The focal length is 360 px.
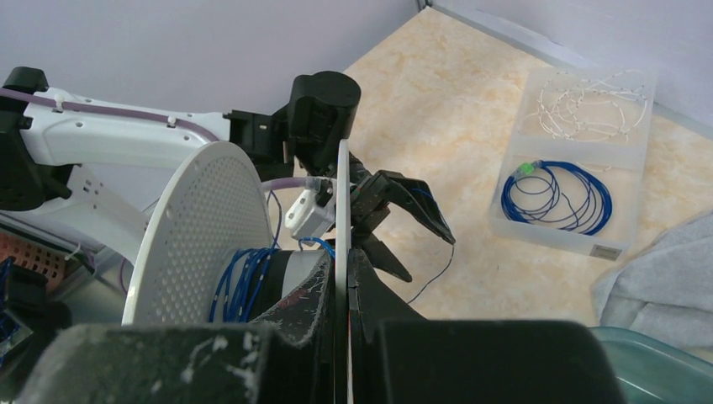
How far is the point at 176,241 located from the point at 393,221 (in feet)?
1.647

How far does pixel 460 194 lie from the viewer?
0.601 meters

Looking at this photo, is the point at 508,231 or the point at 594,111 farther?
the point at 594,111

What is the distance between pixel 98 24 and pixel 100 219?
38.8cm

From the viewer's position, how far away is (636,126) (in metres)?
0.534

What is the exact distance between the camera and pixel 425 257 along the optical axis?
0.572 meters

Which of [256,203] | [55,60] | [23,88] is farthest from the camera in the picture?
[55,60]

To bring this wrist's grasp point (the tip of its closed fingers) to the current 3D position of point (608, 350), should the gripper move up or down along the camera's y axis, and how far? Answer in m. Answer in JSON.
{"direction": "down", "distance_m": 0.131}

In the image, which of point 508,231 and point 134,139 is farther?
point 508,231

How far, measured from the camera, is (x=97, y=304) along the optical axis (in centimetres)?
77.8

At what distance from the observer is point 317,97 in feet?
1.180

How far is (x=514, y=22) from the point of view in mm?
731

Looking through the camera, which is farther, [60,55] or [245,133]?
[60,55]

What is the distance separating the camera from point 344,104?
36.4cm

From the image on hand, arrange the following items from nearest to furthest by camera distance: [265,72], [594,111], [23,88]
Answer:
[23,88]
[594,111]
[265,72]

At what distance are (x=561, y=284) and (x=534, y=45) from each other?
0.467 m

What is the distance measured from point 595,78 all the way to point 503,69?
0.535 feet

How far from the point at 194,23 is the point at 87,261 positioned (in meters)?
0.588

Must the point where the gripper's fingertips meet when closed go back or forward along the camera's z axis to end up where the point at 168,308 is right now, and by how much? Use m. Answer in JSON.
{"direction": "back", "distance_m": 0.019}

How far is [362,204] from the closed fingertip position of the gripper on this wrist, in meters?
0.231

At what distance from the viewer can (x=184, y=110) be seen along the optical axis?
30.84 inches

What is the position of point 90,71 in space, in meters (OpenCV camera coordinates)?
(-0.484, -0.242, 0.652)

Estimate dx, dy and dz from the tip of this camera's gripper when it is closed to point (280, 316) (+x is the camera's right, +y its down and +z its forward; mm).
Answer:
(-13, 4, -70)

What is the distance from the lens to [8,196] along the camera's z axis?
0.359m

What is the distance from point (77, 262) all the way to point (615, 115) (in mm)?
1123

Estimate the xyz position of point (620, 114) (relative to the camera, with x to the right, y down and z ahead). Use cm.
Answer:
(40.9, -14.0, 55.9)

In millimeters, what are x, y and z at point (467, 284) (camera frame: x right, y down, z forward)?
(161, 116, 527)
